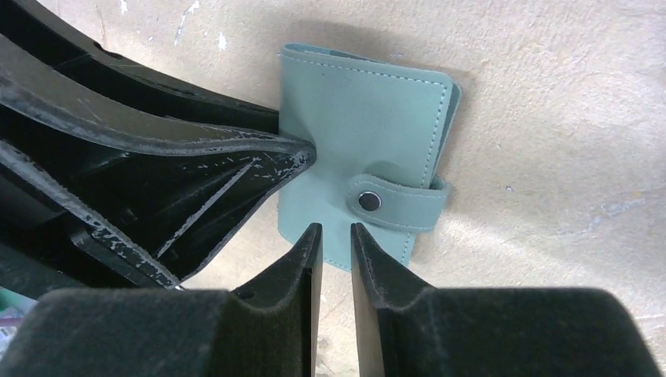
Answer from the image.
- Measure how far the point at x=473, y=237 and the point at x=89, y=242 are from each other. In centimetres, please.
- About 14.6 centimetres
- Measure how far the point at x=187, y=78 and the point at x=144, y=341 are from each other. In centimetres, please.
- About 19.3 centimetres
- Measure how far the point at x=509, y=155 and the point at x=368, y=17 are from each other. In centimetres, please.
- About 7.8 centimetres
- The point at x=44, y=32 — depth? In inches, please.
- About 3.7 inches
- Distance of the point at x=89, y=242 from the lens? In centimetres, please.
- About 9.1 centimetres
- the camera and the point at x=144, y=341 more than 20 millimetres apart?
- Yes
